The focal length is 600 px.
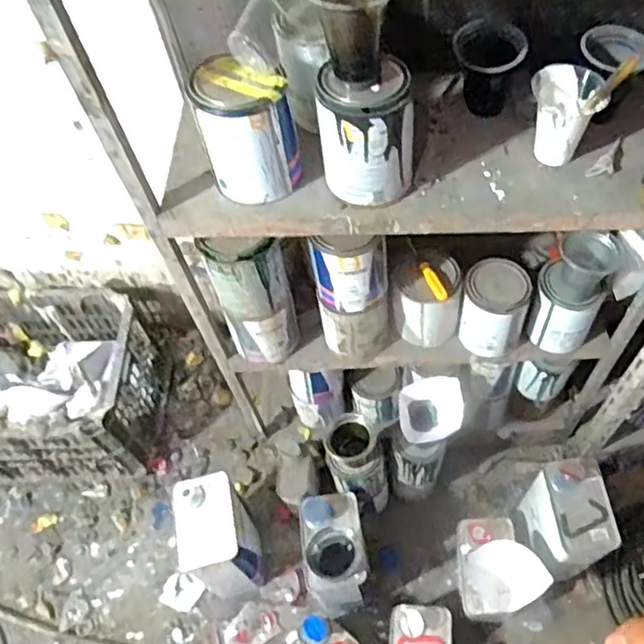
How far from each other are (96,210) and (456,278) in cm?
78.5

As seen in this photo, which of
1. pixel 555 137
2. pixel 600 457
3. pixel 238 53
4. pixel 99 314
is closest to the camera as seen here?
pixel 238 53

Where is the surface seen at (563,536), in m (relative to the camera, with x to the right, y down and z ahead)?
(0.419, 0.373, 0.971)

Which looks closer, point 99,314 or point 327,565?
point 327,565

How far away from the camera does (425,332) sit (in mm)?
1003

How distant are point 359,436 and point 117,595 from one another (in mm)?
666

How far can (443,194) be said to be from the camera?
0.76 m

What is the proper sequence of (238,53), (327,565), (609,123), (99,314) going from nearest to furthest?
(238,53) → (609,123) → (327,565) → (99,314)

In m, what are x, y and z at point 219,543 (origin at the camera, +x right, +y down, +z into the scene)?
(-0.179, 0.406, 1.122)

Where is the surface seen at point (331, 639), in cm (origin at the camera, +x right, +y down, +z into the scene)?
(2.0, 57.2, 105.9)

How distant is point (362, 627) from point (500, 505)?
0.40 m

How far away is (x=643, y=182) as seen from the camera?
74.8 centimetres

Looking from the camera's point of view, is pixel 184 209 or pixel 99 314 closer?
pixel 184 209

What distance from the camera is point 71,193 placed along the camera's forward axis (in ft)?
4.28

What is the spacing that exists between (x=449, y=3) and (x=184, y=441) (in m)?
1.13

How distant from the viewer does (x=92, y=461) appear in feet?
4.63

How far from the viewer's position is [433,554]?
129.7 centimetres

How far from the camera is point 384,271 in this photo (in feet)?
3.04

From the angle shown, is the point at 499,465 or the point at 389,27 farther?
the point at 499,465

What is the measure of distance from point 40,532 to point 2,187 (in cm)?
73.6

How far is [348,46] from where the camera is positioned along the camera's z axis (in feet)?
2.07

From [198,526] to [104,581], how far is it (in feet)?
1.23

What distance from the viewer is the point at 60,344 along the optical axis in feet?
5.14
